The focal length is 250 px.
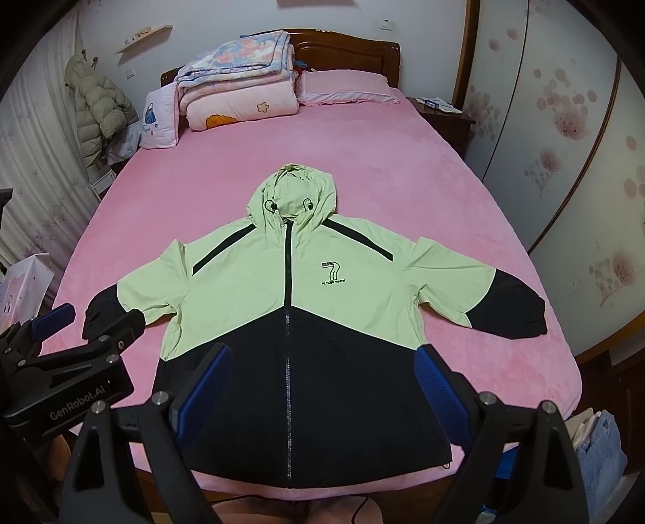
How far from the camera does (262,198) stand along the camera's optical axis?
0.67 metres

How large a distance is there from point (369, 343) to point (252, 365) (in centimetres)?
22.5

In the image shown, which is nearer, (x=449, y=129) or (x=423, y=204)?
(x=423, y=204)

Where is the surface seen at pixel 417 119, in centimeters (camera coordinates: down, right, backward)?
(-88.1, 52.4, -110.7)

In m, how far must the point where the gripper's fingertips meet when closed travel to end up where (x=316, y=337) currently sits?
0.34

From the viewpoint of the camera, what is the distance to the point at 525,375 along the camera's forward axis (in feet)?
1.26

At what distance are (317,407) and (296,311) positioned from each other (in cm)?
19.8

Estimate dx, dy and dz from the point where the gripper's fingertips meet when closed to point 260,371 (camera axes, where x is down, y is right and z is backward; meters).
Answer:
(0.138, -0.117, -0.296)

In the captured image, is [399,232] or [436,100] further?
[436,100]

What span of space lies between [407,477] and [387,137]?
118.3 cm

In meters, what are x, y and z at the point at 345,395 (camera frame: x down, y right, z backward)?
(0.208, 0.039, -0.398)

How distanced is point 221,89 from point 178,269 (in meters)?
1.06

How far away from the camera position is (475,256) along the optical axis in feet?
1.90

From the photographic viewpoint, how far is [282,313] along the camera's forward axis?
0.50 metres

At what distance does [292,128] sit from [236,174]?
0.43 m

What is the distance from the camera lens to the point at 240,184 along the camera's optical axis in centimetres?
77.5

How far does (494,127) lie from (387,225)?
1532mm

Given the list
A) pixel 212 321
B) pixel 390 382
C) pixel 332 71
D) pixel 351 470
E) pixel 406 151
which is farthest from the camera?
pixel 332 71

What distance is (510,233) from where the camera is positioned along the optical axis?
63.2cm

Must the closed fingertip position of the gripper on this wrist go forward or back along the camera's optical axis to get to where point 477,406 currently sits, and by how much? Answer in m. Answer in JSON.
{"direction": "back", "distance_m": 0.062}

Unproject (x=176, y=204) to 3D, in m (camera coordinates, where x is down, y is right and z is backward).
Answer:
(-0.260, -0.522, -0.739)

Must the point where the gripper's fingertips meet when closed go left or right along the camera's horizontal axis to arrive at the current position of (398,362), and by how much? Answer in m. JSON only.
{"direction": "right", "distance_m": 0.138}

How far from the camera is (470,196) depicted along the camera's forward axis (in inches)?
28.66

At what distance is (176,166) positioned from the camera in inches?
35.39

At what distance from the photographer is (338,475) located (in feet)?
1.03

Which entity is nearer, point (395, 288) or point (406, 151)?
point (395, 288)

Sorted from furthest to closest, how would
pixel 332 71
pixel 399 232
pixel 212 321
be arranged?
pixel 332 71 > pixel 399 232 > pixel 212 321
